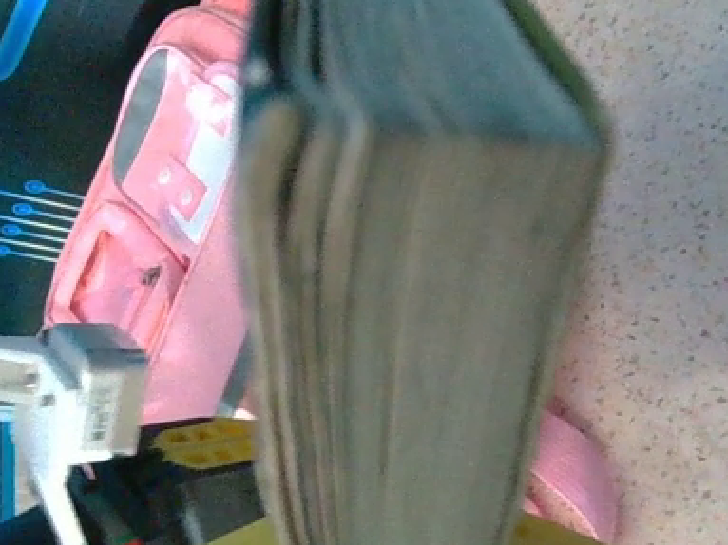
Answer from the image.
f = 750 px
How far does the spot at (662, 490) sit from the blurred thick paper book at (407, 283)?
27 cm
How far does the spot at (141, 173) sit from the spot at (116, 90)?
14 cm
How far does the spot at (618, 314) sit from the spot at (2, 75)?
51 cm
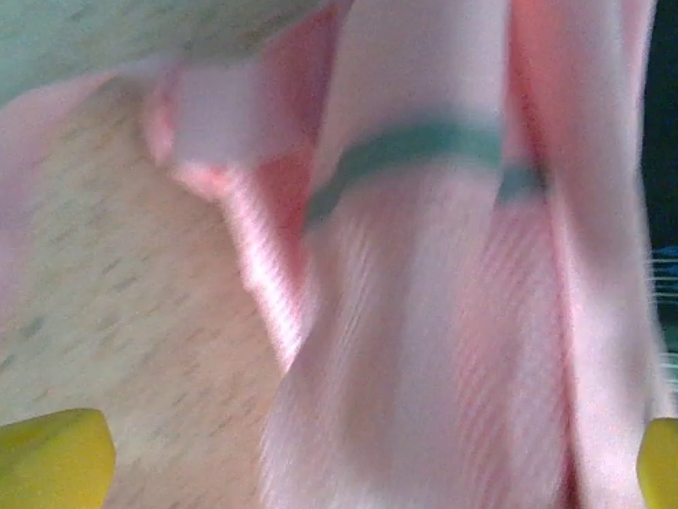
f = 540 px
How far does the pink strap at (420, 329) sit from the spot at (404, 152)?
4 cm
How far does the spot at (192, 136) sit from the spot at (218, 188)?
2 cm
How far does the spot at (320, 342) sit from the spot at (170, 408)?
9 cm
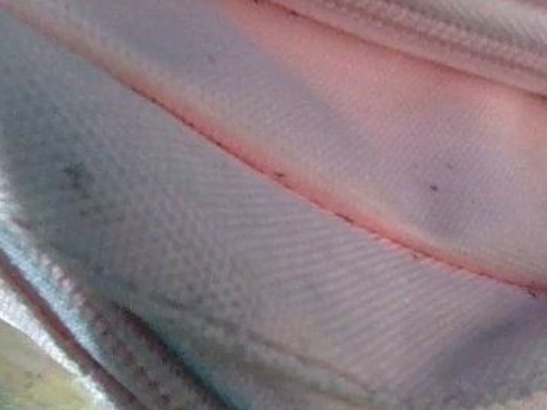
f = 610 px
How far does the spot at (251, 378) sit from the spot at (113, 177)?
3 cm
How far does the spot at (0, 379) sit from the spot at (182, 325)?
10 cm
